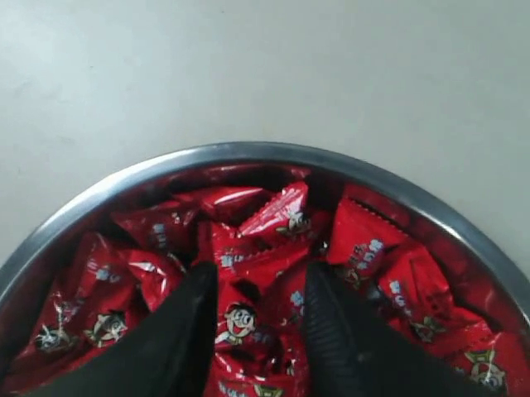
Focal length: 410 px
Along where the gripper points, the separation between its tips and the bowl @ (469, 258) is 2 cm.
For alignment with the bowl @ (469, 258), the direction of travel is right.
